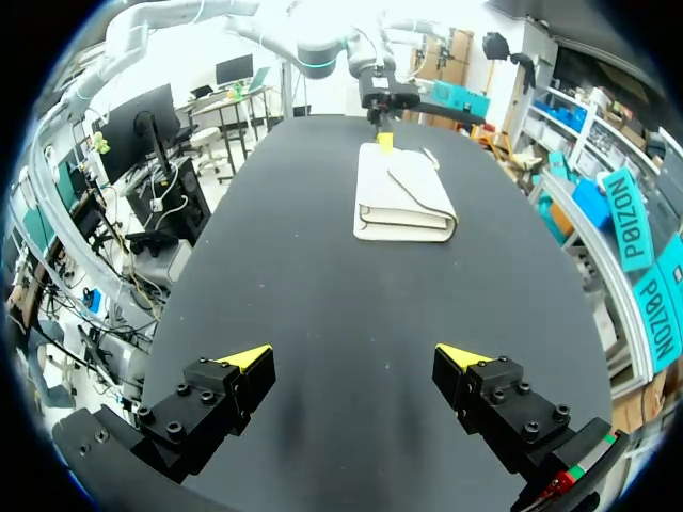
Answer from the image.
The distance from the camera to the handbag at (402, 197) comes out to 28.3 centimeters.
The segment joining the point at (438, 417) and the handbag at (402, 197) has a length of 26.0 centimeters.
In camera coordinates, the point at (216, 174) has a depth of 185.3 centimeters.
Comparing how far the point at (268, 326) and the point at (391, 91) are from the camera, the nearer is the point at (268, 326).
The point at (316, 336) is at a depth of 21.6 centimeters.
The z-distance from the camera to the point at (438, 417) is 16.8 centimeters.
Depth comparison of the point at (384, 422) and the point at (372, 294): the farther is the point at (372, 294).
